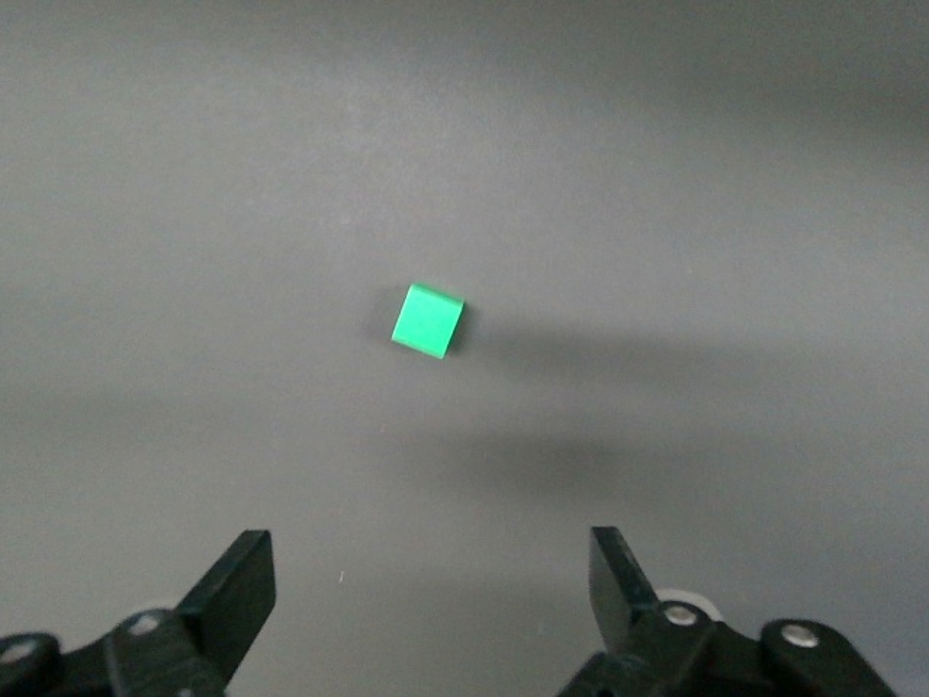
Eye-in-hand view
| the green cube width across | 3.6 cm |
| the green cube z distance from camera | 35.5 cm |
